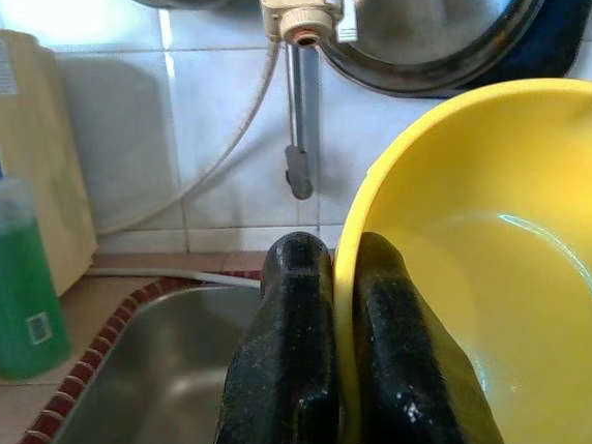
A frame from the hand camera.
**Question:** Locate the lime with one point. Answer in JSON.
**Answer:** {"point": null}

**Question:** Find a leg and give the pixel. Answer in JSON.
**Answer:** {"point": null}

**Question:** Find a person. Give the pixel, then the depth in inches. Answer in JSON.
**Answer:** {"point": null, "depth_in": null}

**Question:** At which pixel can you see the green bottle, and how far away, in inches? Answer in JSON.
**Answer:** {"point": [8, 290], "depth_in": 13}

